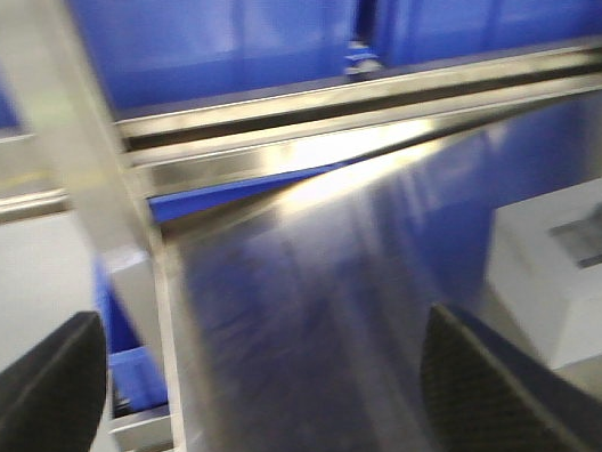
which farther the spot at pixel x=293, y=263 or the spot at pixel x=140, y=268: the spot at pixel x=140, y=268
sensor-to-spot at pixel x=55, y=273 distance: 1.77 meters
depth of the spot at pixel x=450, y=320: 0.11 meters
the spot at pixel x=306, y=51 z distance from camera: 0.57 meters
